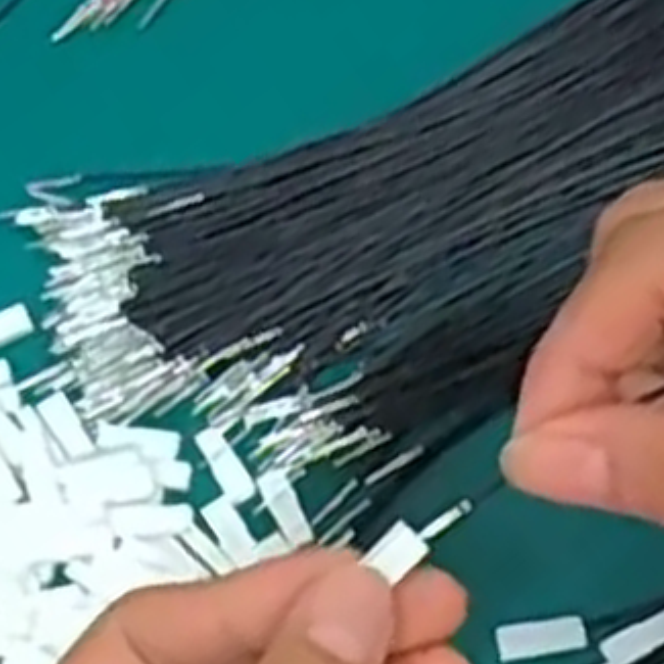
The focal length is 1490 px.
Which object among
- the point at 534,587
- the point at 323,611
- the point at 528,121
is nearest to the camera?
the point at 323,611

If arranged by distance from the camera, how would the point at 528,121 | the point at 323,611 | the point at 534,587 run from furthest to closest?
the point at 528,121 → the point at 534,587 → the point at 323,611

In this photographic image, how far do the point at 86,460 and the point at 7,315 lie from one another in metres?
0.047

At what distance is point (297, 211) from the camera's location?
0.369m

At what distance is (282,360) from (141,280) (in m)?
0.039

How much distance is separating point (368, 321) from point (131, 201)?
6.8 cm

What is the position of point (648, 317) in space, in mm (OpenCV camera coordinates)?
(51, -2, 240)

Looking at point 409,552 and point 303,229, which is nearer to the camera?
point 409,552

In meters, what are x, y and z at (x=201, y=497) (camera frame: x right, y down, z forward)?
(-0.030, 0.039, 0.351)

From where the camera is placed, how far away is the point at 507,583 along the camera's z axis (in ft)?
1.112

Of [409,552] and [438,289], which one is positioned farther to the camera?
[438,289]

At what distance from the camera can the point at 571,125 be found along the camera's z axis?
1.235ft

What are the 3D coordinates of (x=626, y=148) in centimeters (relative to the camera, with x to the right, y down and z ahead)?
(7.5, -4.7, 37.7)

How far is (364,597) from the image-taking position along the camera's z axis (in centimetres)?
24.5

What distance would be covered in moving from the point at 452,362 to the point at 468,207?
0.040 m

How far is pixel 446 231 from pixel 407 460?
6.0 centimetres

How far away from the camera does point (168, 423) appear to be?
35.8 centimetres

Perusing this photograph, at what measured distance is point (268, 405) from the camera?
1.169 ft

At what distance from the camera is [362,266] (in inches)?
14.43

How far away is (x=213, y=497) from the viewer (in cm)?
35.1

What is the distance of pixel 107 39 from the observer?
0.408 meters

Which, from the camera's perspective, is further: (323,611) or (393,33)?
(393,33)

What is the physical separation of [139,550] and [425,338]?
0.277 feet
